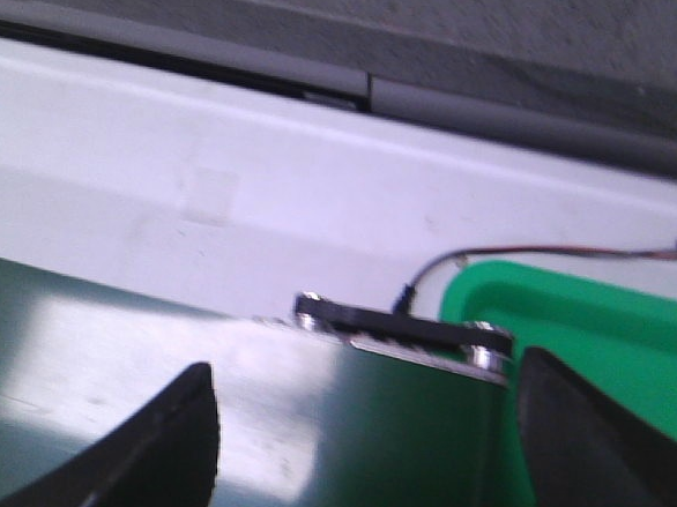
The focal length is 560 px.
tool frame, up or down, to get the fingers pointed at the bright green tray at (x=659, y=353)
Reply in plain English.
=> Go down.
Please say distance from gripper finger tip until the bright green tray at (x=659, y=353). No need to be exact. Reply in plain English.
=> Around 260 mm to the bright green tray.
